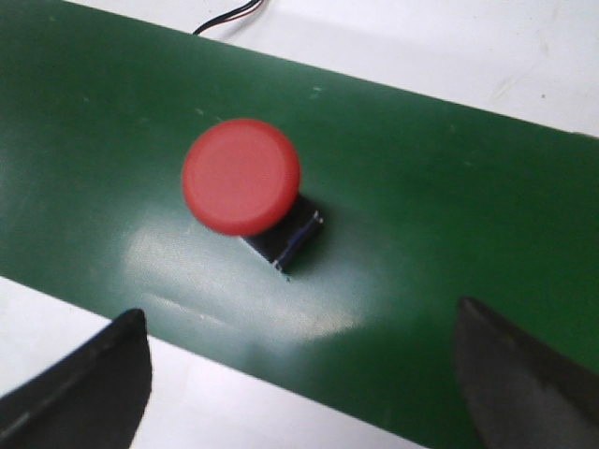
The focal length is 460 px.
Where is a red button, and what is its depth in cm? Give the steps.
Position in the image: (240, 177)
Endpoints: (182, 177), (299, 177)
Span in the image = 299 - 182 = 117 px
Physical span ≈ 3.7 cm
Depth = focal length · physical span / span in the image = 460 · 3.7 / 117 = 14.5 cm
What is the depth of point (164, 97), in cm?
23.7
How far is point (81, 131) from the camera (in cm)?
23.7
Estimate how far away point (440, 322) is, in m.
0.197
